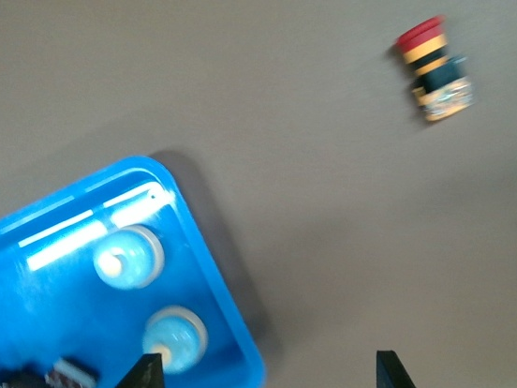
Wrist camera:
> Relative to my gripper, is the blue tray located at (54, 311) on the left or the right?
Left, I think.
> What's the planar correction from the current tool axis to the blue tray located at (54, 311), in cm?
Move the gripper 25.1cm left and 6.1cm down.
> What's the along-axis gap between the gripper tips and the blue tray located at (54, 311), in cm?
23.0cm in the pointing direction.
